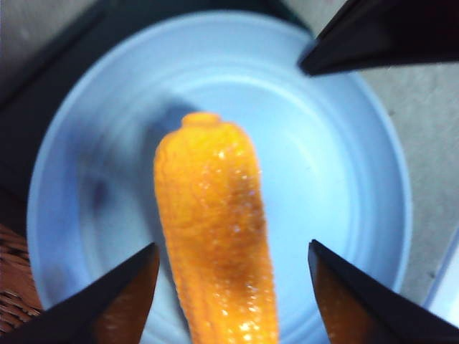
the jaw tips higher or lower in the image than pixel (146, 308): Higher.
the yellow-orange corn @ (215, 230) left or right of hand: Left.
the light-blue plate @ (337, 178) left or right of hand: Right.
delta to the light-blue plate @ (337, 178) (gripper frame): Right 85 mm, down 30 mm and forward 150 mm.
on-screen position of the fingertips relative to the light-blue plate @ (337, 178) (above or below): Below.
